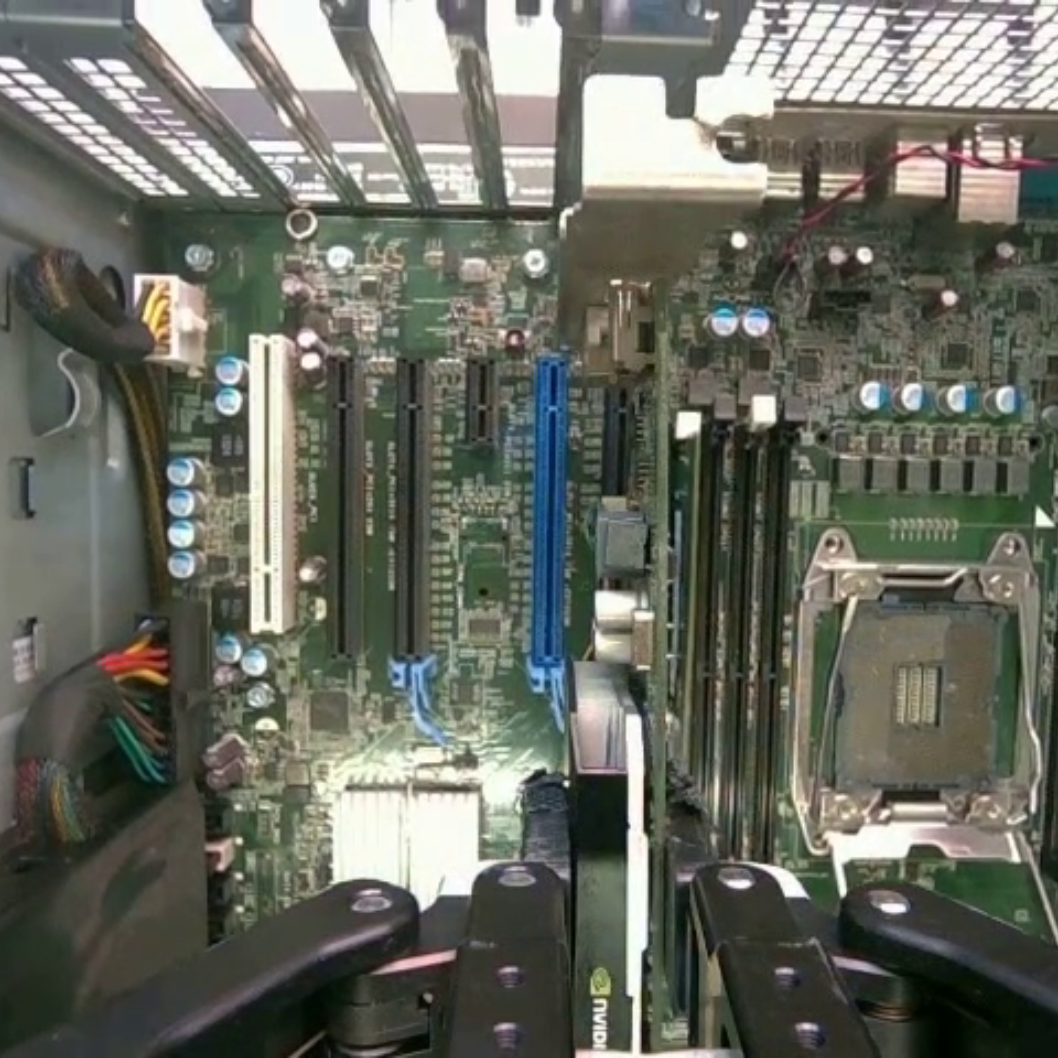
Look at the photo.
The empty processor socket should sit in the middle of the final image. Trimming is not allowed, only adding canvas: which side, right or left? Right.
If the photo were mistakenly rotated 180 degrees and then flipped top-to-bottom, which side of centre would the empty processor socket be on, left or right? Left.
